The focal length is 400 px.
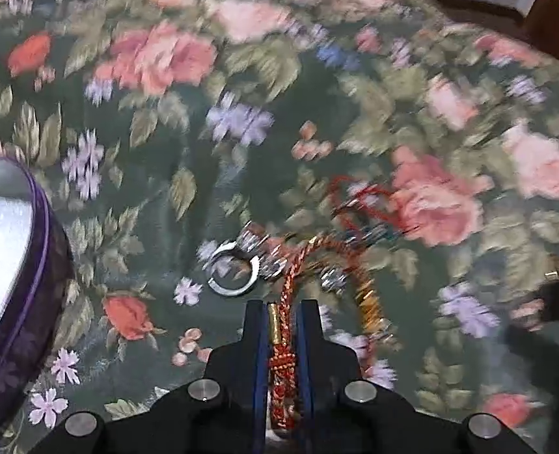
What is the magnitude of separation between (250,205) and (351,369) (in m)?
0.097

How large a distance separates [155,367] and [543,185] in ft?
0.663

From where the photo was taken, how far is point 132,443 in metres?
0.066

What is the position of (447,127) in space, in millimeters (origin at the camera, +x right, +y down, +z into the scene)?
(96, -56, 209)

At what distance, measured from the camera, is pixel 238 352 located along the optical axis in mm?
94

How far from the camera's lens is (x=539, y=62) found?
0.787 feet

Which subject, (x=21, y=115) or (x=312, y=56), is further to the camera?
(x=312, y=56)

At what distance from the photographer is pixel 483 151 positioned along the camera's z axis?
19.9 centimetres

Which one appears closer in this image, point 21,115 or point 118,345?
point 118,345

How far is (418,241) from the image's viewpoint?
0.183 metres

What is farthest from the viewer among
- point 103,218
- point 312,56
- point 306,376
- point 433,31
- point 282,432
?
point 433,31

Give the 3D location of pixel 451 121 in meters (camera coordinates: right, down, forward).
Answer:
(0.099, -0.060, 0.210)

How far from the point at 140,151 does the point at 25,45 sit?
110 millimetres

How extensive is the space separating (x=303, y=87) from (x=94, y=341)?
148 millimetres

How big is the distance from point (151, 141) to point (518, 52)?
268 millimetres

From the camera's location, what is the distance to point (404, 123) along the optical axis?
20.4 cm

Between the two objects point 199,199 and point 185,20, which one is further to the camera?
point 185,20

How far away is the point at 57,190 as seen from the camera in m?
0.159

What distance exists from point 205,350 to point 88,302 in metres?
0.049

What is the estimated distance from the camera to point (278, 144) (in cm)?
17.9

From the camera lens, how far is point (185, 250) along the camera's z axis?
0.525 ft

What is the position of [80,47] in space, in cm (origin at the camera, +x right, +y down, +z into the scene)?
(-10.6, -9.4, 17.8)

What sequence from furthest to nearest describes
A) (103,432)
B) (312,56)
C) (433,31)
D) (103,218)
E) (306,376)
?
(433,31) → (312,56) → (103,218) → (306,376) → (103,432)
